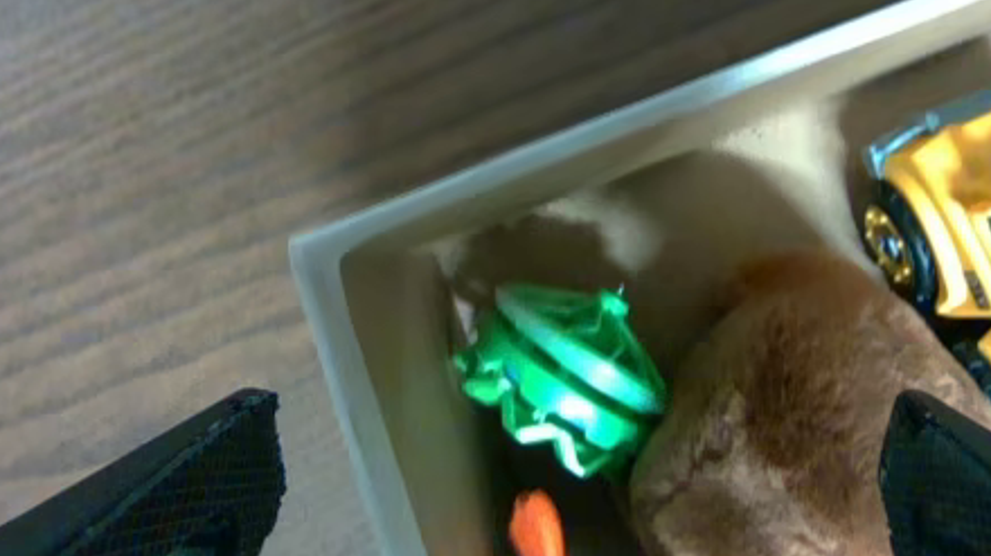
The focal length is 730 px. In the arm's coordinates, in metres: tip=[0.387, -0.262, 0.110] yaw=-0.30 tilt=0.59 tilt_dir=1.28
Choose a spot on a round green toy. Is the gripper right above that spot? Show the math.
Round green toy: at (557, 365)
Where the gripper would land: (569, 368)
Error right in the image ≈ -0.003 m
Error up in the image ≈ 0.000 m
Image right, in the arm's axes = (cos(yaw), sin(yaw)) = (cos(-0.30), sin(-0.30)) = (0.955, -0.296)
Image up, in the arm's axes = (-sin(yaw), cos(yaw)) = (0.296, 0.955)
Move = error right * image right + error up * image up = -0.003 * (0.955, -0.296) + 0.000 * (0.296, 0.955) = (-0.003, 0.001) m
New position = tip + move = (0.387, -0.262) + (-0.003, 0.001) = (0.384, -0.261) m
Length of the move = sqrt((-0.003)^2 + 0.001^2) = 0.003 m
Lined up (within 0.02 m)? 0.003 < 0.02, so yes
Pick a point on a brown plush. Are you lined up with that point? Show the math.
Brown plush: at (753, 478)
Where the gripper would land: (569, 368)
Error right in the image ≈ 0.033 m
Error up in the image ≈ -0.017 m
Image right, in the arm's axes = (cos(yaw), sin(yaw)) = (cos(-0.30), sin(-0.30)) = (0.955, -0.296)
Image up, in the arm's axes = (-sin(yaw), cos(yaw)) = (0.296, 0.955)
Move = error right * image right + error up * image up = 0.033 * (0.955, -0.296) + (-0.017) * (0.296, 0.955) = (0.026, -0.026) m
New position = tip + move = (0.387, -0.262) + (0.026, -0.026) = (0.413, -0.288) m
Length of the move = sqrt(0.026^2 + (-0.026)^2) = 0.037 m
Lined up (within 0.02 m)? 0.037 >= 0.02, so no
